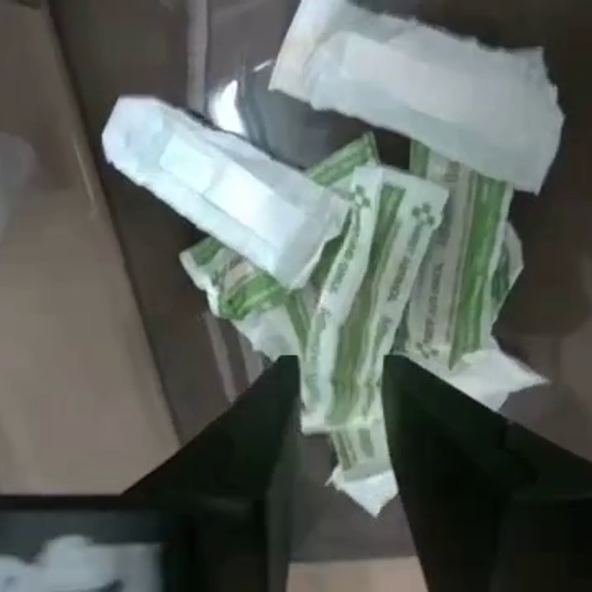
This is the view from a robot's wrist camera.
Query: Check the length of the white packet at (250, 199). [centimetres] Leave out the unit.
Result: 5.4
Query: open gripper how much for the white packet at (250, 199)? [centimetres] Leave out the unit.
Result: 2.1
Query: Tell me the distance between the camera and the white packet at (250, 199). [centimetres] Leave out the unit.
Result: 11.3
